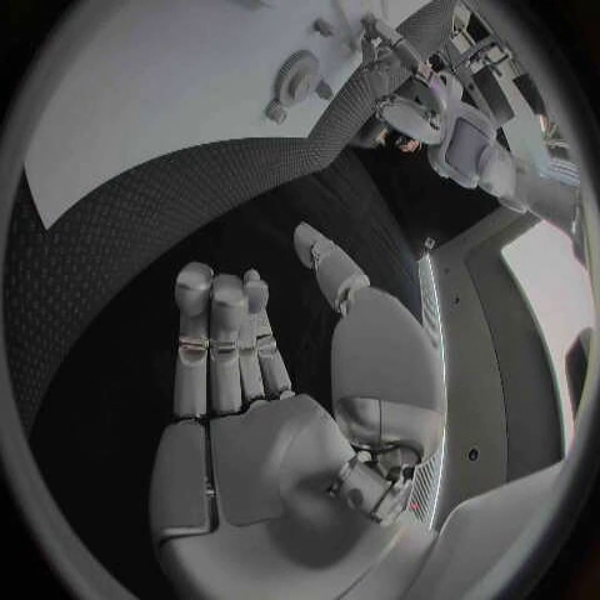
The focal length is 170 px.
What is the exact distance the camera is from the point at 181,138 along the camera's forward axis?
0.10 m

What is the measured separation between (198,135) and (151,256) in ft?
0.45

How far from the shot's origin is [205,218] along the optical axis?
0.23 meters

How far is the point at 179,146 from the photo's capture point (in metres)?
0.10

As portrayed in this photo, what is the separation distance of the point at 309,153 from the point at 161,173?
0.37 m

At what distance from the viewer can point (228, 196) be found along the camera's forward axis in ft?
0.80

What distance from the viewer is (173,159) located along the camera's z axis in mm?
110

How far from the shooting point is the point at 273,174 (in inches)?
12.47

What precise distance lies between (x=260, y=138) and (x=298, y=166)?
23.1cm

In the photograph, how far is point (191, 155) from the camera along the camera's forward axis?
0.412 ft

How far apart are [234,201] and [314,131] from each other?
21.0cm

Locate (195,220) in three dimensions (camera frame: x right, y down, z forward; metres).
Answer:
(-0.146, -0.093, 0.211)

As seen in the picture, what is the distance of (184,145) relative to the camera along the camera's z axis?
0.11 m

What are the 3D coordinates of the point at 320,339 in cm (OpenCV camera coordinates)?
(11.3, 14.2, 74.1)

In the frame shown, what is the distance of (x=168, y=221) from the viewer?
0.528 feet

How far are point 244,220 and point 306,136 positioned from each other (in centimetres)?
43.9

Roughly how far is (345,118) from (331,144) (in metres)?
0.10

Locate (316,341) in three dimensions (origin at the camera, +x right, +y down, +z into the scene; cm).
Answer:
(9.4, 14.7, 72.6)
